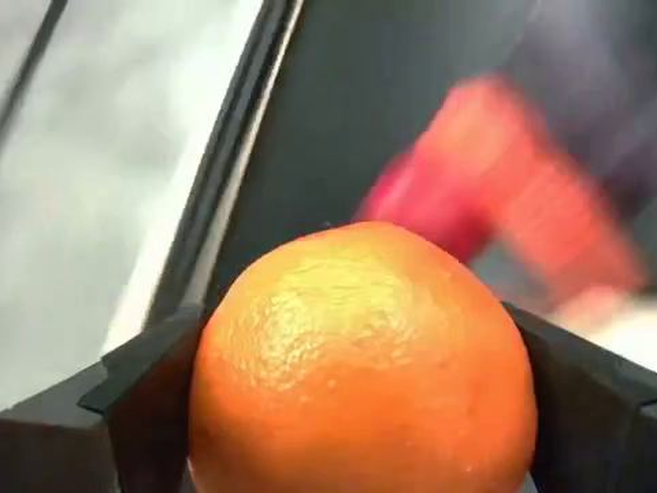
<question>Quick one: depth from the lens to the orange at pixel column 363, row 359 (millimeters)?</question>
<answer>69 mm</answer>
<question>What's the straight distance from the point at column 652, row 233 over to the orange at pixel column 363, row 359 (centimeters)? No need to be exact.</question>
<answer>28 cm</answer>
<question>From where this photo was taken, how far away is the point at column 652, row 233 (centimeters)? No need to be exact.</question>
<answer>27 cm</answer>
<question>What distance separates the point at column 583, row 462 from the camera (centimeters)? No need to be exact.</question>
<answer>7 cm</answer>
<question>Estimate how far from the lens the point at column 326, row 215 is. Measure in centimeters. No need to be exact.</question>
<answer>30 cm</answer>
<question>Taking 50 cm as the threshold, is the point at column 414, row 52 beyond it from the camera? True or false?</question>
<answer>false</answer>
